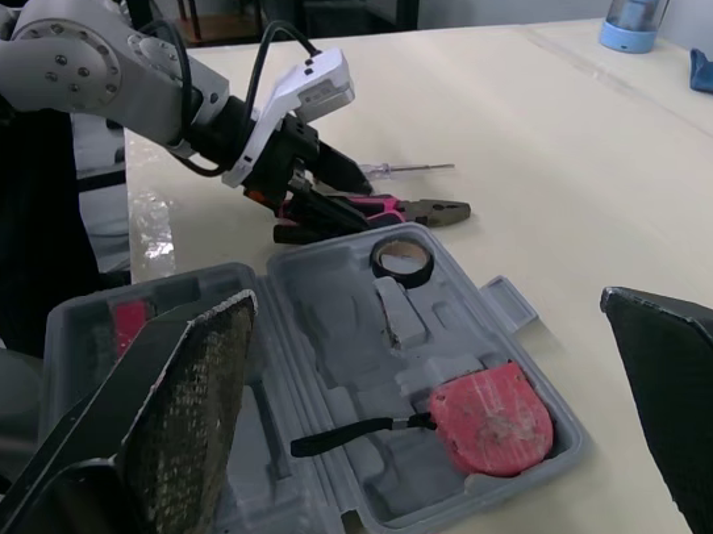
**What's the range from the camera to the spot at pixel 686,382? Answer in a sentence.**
In this image, the depth of the spot at pixel 686,382 is roughly 7.2 centimetres.

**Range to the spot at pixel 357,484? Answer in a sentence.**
The photo places the spot at pixel 357,484 at a depth of 23.1 centimetres.

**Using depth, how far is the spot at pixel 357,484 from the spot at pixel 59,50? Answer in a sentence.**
The straight-line distance between the spot at pixel 357,484 and the spot at pixel 59,50 is 27.7 centimetres.

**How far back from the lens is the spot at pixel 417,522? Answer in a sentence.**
The z-distance from the camera to the spot at pixel 417,522 is 22.1 centimetres.

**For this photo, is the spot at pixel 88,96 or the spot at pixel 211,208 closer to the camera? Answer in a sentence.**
In the comparison between the spot at pixel 88,96 and the spot at pixel 211,208, the closer to the camera is the spot at pixel 88,96.

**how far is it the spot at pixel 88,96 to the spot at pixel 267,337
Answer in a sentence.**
Going straight from the spot at pixel 88,96 to the spot at pixel 267,337 covers 17.5 centimetres.

